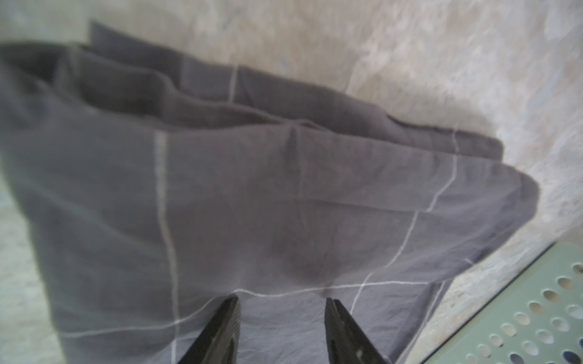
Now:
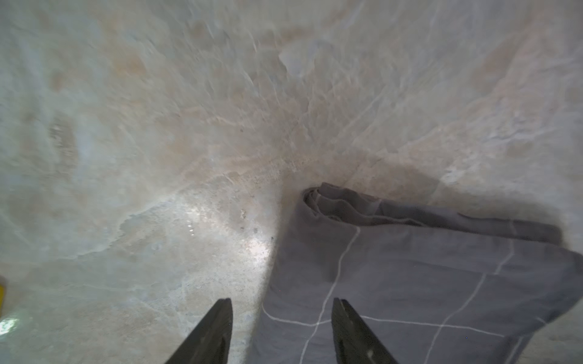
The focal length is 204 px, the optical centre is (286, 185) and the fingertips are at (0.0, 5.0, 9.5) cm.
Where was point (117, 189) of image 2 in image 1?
out of view
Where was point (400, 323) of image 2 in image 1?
[310, 291]
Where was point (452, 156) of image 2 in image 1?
[370, 19]
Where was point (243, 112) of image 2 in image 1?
out of view
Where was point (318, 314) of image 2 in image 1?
[168, 309]
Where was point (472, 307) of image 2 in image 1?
[400, 261]
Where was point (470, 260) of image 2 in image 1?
[398, 190]
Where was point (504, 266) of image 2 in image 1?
[441, 197]
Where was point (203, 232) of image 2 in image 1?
out of view
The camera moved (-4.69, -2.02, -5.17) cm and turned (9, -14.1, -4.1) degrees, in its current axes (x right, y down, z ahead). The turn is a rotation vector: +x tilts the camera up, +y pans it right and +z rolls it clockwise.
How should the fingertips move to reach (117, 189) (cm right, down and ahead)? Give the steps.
Same point in image 1: out of view, so can't triangulate
Depth ~ 11.0 cm
Right of the camera = (x - centre x) * depth / focal length = (117 - 286) * 11.0 / 204 = -9.1 cm
Down from the camera = (y - centre y) * depth / focal length = (189 - 185) * 11.0 / 204 = 0.2 cm
Offset = (right, down, depth) - fingertips = (-9.1, 0.2, 11.0) - (0.0, 5.0, 9.5) = (-9.1, -4.8, 1.5) cm
Would closing now pinch that exact spot? no
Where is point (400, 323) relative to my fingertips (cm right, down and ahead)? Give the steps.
Same point in image 1: (310, 291)
Lens distortion: small
Without the rotation = (310, 291) rotated by (-9, 14.1, 4.1) degrees = (359, 348)
Shift in x = 359 - 400 = -41 px
Pixels from centre = 359 - 286 = 73 px
Depth = (focal length * move right - pixels from centre * move ahead) / shift = (204 * (-4.69) - 73 * (-5.17)) / (-41) = (-956.76 - (-377.41)) / (-41) = -579.35 / (-41) = 14.1 cm
Right of the camera ~ 7.9 cm
Down from the camera ~ 8.9 cm
Offset = (right, down, depth) - fingertips = (7.9, 8.9, 14.1) - (0.0, 5.0, 9.5) = (7.9, 3.9, 4.6) cm
Would closing now pinch that exact spot? no
